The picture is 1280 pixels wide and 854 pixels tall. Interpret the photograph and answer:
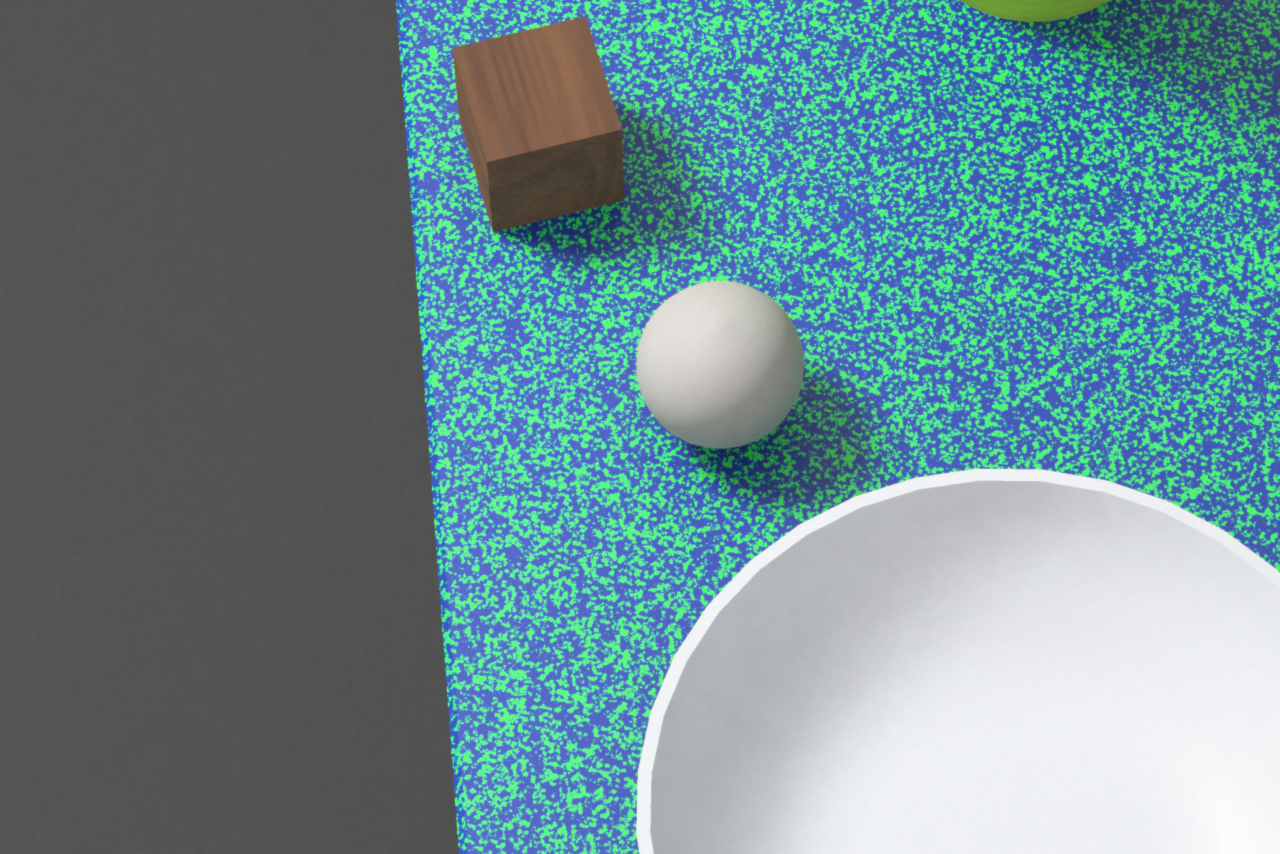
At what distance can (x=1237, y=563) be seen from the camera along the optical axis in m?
0.96

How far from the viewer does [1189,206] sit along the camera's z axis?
3.448 ft

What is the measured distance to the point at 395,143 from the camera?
1.84m

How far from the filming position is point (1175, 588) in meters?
0.98

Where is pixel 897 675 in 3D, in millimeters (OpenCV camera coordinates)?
(60, 58, 985)

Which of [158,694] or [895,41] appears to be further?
[158,694]

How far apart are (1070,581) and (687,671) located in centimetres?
9.6

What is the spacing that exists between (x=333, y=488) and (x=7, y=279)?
0.17 metres

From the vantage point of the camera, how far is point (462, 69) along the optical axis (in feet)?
3.39

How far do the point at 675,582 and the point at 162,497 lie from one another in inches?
31.01

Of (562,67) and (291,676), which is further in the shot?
(291,676)

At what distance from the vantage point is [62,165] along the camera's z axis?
184.0 centimetres

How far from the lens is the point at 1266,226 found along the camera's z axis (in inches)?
41.26

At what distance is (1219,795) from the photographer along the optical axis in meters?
0.97

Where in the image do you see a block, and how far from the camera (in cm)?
(539, 123), 102.5 cm

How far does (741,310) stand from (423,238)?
0.10m

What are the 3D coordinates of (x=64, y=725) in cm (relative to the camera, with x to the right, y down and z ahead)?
(-23.2, 12.0, 171.9)

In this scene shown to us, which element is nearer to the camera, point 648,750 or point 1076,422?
point 648,750
